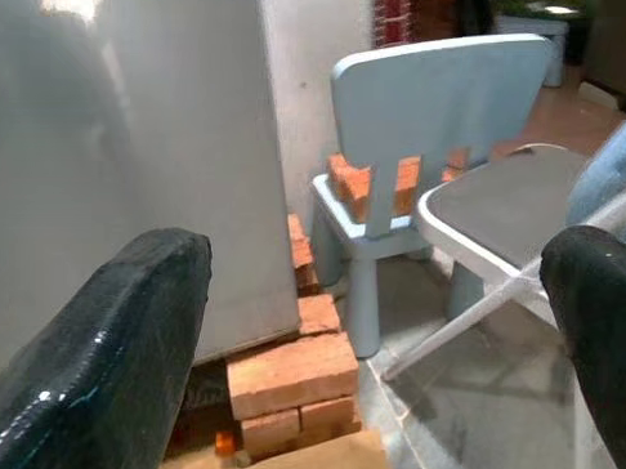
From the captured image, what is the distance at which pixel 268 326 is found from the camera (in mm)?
855

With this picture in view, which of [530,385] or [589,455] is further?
[530,385]

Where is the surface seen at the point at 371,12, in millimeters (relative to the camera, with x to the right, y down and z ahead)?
(117, -445, 1024)

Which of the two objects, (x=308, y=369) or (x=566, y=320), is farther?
(x=308, y=369)

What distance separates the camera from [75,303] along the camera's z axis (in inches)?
2.88

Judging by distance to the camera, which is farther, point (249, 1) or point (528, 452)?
point (528, 452)

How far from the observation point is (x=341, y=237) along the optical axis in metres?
1.01

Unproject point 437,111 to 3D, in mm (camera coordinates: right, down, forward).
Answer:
(198, -196, 817)

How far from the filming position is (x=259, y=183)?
2.354 ft

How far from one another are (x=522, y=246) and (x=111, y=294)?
2.345 feet

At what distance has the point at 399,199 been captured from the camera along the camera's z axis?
3.122 feet

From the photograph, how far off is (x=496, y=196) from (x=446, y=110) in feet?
0.53

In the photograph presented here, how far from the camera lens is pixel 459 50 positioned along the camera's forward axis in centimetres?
76.3

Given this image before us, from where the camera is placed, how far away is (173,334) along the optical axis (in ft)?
0.27

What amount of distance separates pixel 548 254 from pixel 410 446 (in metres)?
0.91

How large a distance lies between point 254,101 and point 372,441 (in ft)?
1.87

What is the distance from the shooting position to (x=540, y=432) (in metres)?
0.91

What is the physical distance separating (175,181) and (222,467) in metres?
0.53

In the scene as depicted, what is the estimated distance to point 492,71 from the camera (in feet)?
2.63

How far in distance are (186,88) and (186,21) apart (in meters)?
0.07

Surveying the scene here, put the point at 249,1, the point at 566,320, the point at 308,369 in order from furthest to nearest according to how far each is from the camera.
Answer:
the point at 308,369, the point at 249,1, the point at 566,320

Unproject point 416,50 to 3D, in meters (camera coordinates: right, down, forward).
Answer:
(0.151, -0.267, 0.744)

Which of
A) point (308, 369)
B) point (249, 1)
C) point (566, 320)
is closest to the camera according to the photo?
point (566, 320)
